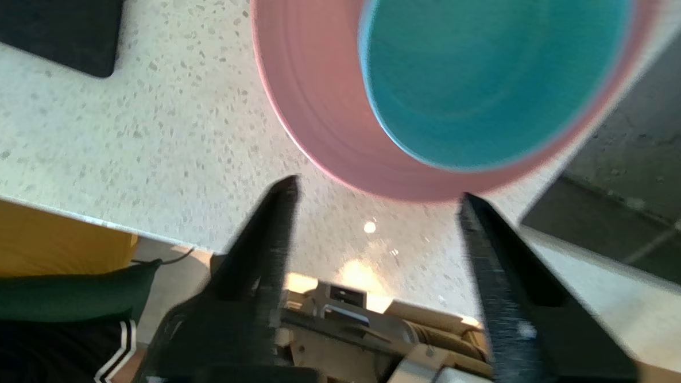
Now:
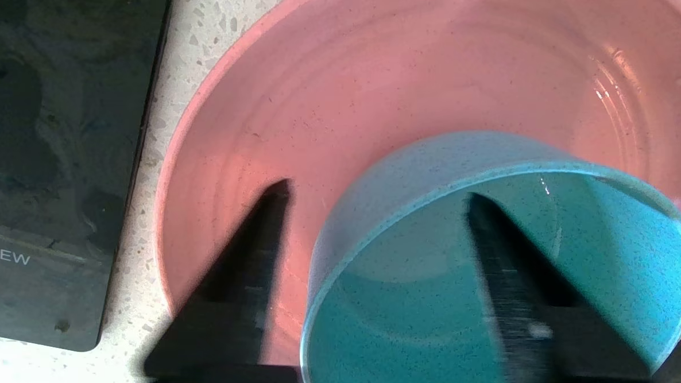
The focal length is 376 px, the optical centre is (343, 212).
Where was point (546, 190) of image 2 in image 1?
out of view
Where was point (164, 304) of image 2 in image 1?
[167, 39]
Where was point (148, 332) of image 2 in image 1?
[153, 71]
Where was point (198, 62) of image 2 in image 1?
out of view
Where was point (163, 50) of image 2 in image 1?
out of view
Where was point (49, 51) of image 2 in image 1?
out of view
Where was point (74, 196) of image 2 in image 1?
out of view
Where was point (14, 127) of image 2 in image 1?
out of view
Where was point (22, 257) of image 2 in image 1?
out of view
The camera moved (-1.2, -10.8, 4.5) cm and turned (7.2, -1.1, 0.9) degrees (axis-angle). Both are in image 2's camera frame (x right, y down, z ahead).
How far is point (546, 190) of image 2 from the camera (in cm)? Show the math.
Same point in image 1: out of view, so can't triangulate
Depth ≈ 15.2 cm
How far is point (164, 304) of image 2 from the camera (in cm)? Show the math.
Same point in image 1: (167, 39)
Lens distortion: small
Without the rotation = (167, 39) rotated by (-7.2, 1.1, -0.9) degrees = (182, 97)
Shift in y = 97 - 304 = -207 px
Pixels from centre = 97 - 212 = -115 px
Depth = (focal length * move down - pixels from centre * move ahead) / shift = (376 * (-10.8) - (-115) * 4.5) / (-207) = (-4060.8 - (-517.5)) / (-207) = -3543.3 / (-207) = 17.1 cm
